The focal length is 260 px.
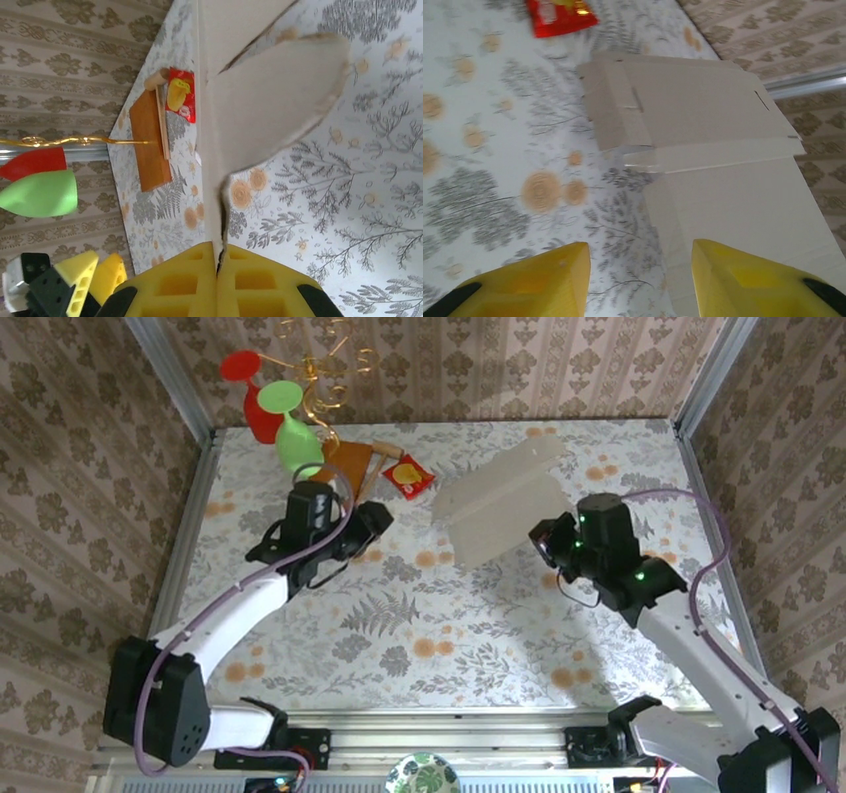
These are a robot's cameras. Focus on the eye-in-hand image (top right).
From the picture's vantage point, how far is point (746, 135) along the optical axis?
300 mm

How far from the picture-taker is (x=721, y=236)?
0.774 feet

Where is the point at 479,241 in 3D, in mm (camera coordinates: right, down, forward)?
(-130, 69, 211)

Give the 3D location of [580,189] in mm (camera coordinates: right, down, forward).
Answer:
(-64, 35, 296)

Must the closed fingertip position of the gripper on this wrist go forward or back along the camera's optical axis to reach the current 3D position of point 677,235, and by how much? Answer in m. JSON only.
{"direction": "forward", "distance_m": 0.128}

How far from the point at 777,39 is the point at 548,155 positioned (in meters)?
0.59

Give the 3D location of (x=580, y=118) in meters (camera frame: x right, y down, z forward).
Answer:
(-0.065, -0.047, 0.301)

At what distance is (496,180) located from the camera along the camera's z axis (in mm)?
225

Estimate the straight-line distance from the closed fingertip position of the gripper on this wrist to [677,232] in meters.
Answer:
0.14

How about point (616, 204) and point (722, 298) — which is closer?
point (722, 298)

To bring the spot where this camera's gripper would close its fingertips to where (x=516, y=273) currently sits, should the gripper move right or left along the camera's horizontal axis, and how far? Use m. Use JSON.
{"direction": "left", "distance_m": 0.035}

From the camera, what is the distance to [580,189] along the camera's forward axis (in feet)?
0.97

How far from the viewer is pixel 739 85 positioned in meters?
0.36

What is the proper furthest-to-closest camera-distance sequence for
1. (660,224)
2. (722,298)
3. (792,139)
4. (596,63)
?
1. (792,139)
2. (596,63)
3. (660,224)
4. (722,298)

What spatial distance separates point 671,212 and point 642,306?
0.22m

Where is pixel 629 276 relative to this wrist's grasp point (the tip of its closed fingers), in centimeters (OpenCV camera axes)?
(-1.1, 12.7, 25.8)

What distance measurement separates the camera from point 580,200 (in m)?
0.29

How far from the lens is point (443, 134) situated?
0.20 metres

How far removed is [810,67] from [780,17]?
230mm

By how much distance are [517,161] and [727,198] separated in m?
0.21

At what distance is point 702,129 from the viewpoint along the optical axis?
10.93 inches

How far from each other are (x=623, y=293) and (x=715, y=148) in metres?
0.23

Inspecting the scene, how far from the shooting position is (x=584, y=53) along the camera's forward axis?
1.015 feet

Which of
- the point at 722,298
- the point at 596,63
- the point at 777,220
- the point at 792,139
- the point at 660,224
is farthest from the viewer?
the point at 792,139

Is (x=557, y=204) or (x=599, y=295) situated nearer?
(x=557, y=204)

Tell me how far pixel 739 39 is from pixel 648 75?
0.42 m

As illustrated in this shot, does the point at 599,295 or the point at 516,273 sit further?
the point at 599,295
